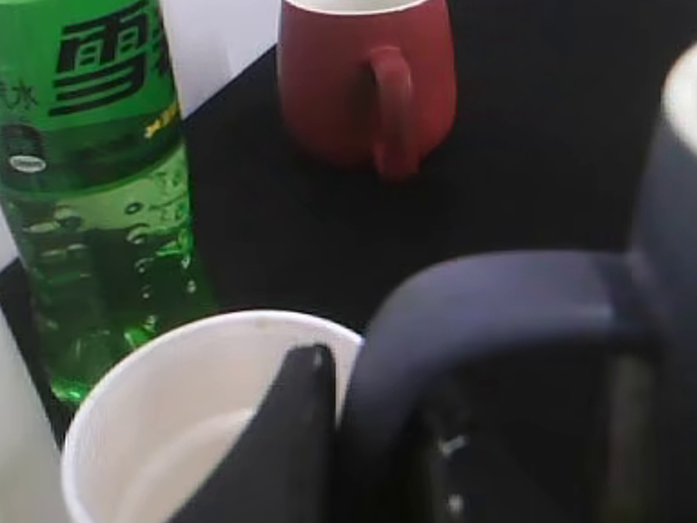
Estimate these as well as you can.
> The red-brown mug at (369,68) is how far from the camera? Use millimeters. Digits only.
403
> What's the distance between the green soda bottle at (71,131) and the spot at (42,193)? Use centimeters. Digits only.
2.3
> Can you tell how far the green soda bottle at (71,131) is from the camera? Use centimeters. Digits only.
24.8
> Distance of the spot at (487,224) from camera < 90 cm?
Yes
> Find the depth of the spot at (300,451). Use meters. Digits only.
0.095
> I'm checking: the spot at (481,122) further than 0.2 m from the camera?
Yes
